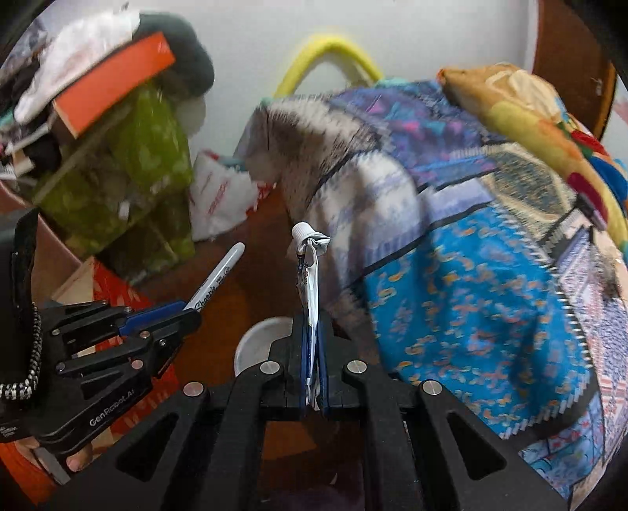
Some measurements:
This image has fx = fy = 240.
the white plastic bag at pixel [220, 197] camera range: 30.1 inches
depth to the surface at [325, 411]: 2.6 inches
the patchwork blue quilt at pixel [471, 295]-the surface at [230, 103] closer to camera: the patchwork blue quilt at pixel [471, 295]
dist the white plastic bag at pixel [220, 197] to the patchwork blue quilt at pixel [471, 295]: 30.4 inches
